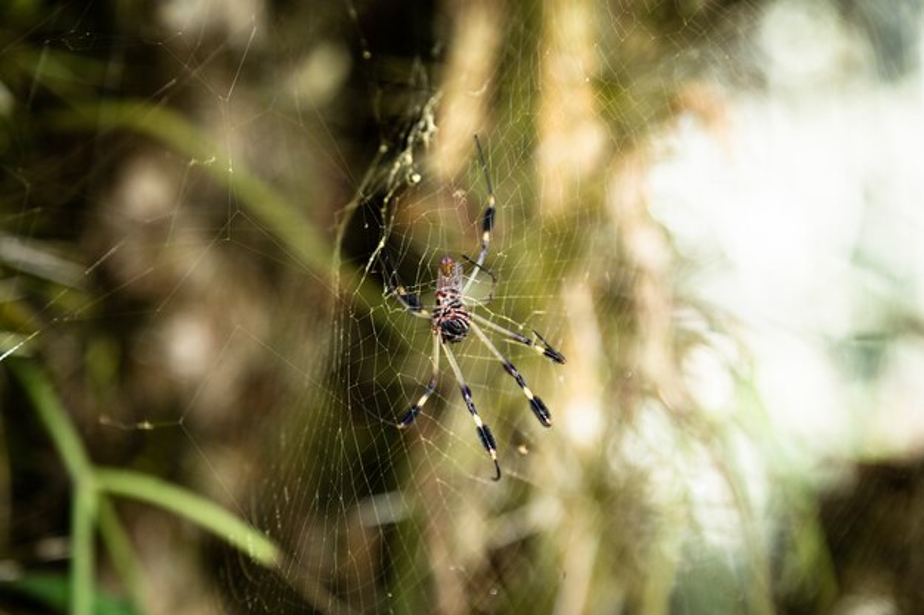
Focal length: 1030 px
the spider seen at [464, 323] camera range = 29 centimeters
